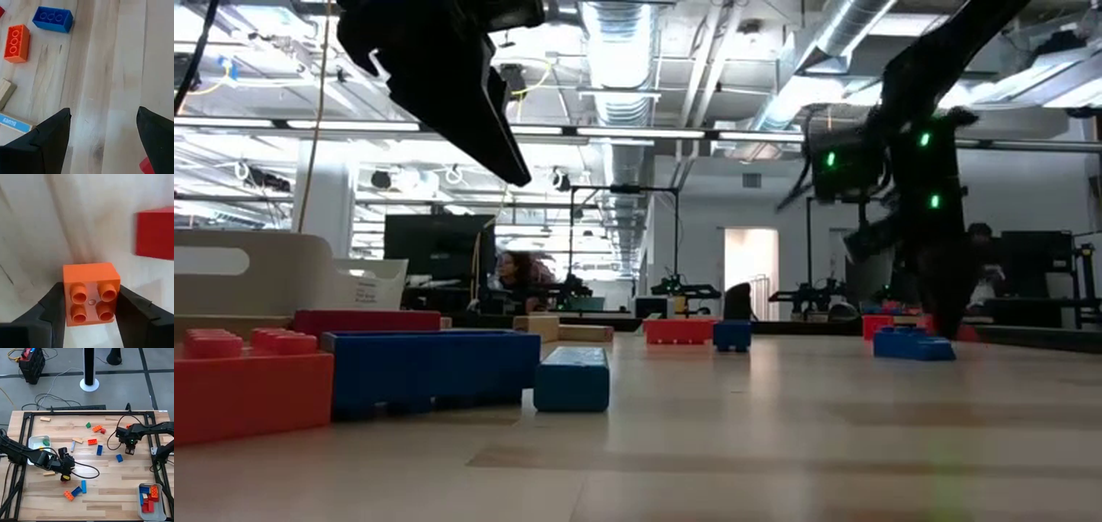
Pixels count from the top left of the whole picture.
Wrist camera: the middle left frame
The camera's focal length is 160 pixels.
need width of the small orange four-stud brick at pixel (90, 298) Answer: 29 millimeters
